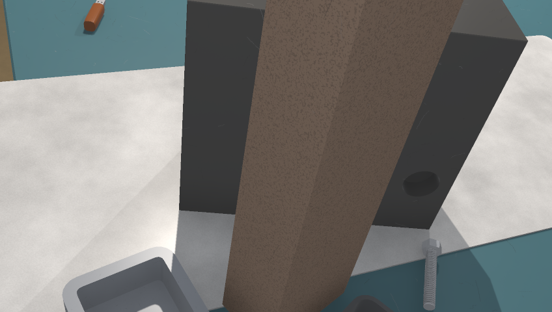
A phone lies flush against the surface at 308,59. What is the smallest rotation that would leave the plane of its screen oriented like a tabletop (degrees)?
90
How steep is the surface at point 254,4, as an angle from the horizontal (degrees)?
1
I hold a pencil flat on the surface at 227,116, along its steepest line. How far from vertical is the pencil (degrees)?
0
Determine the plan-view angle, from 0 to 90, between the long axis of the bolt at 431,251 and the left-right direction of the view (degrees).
76
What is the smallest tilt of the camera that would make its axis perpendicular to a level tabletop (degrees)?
47
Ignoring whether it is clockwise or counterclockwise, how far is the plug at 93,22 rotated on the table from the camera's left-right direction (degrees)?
89
